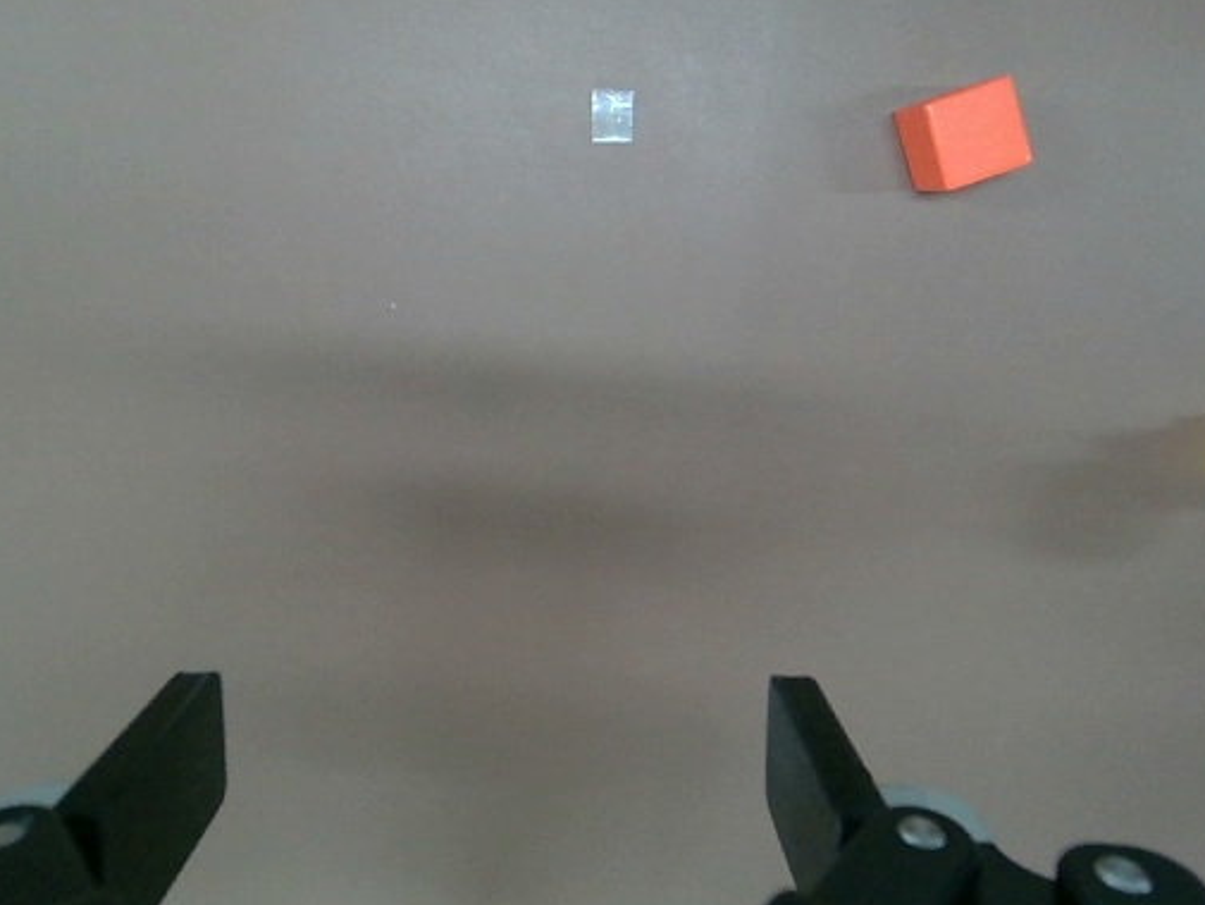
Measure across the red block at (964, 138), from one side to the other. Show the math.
Physical size ≈ 4.9 cm
Edge pixels: (950, 93), (978, 179)
Size in pixels = sqrt((978 - 950)^2 + (179 - 93)^2) = 90 px
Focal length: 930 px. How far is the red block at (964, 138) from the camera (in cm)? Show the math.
Depth = focal length * physical size / size in pixels = 930 * 4.9 / 90 = 50.6 cm
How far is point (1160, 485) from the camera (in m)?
0.575
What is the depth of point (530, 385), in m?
0.568
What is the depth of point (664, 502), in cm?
57.9
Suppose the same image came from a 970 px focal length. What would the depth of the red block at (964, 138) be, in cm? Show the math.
Depth = focal length * physical size / size in pixels = 970 * 4.9 / 90 = 52.8 cm
